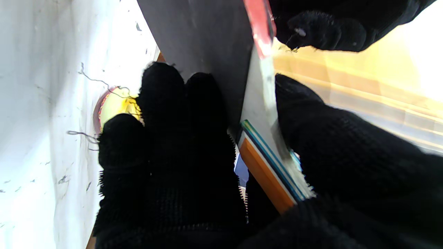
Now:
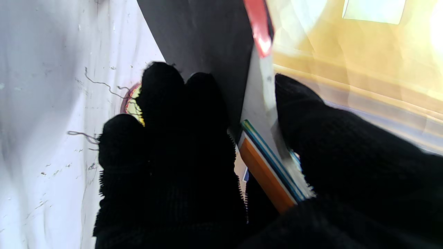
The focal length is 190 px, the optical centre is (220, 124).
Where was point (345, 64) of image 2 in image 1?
[326, 62]
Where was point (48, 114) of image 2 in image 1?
[3, 125]
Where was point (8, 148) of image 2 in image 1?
out of view
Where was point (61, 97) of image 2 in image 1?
[18, 106]
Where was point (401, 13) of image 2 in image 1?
hidden
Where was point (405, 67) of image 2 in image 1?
[382, 64]
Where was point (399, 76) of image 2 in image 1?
[377, 72]
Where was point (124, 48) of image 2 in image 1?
[93, 51]
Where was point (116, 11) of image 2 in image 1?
[81, 12]
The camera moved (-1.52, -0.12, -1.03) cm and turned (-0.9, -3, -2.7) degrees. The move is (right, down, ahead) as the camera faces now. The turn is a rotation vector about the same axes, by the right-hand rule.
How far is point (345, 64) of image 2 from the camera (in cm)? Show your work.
Match in image 1: (326, 62)
Lens distortion: small
Without the rotation = (326, 62) rotated by (0.9, 3, 2.7) degrees = (343, 62)
Shift in x = 343 - 345 = -2 px, too small to triangulate
Depth ≈ 53.9 cm
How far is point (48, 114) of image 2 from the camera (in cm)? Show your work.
Match in image 1: (3, 125)
Lens distortion: too large to triangulate
Depth ≈ 19.4 cm
